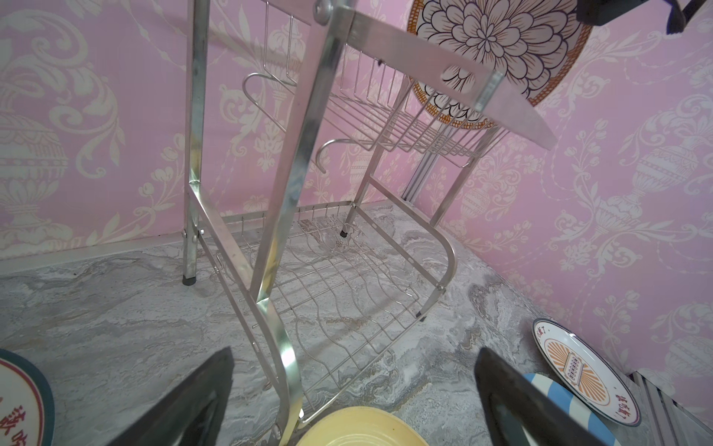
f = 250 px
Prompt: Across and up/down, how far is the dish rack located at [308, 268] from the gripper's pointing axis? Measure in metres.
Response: 0.082 metres to the left / 0.191 metres down

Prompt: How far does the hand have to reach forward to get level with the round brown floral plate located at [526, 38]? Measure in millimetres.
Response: 282 millimetres

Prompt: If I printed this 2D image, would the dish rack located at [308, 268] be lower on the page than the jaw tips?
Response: no

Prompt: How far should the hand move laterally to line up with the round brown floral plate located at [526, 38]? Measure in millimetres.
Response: 198 millimetres to the right

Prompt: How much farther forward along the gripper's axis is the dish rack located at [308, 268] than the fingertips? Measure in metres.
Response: 0.305 metres

